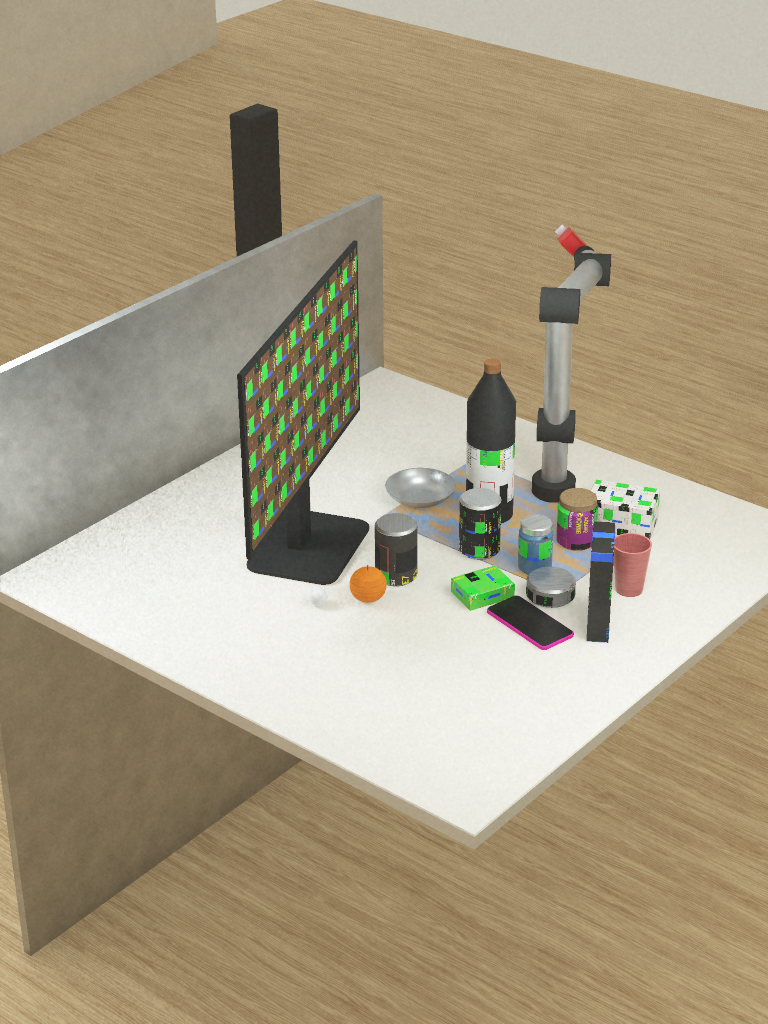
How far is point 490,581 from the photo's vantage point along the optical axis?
348.2cm

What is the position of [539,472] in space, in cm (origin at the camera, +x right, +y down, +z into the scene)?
(29.2, -7.4, 379.1)

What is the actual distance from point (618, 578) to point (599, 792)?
1.058m

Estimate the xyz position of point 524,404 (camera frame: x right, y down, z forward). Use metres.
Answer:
(0.416, -0.318, 5.966)

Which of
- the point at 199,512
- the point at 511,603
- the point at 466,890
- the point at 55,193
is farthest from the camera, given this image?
the point at 55,193

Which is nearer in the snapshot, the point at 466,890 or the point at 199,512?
the point at 199,512

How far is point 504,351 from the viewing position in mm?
6268

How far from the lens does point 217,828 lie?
4.316 meters

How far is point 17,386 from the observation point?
3.446 m

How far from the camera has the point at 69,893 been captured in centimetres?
401.7

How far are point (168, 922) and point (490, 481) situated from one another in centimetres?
116.0

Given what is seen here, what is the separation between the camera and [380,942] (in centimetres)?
401.2

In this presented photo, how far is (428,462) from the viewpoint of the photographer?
3902 millimetres

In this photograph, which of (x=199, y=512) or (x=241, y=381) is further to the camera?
(x=199, y=512)

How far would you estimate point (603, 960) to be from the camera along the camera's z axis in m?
3.963

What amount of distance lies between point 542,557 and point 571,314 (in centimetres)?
42.8

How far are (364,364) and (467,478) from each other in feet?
2.017

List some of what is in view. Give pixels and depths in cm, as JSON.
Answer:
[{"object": "box", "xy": [482, 587], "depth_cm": 346.6}, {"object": "can", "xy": [396, 548], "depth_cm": 348.1}]
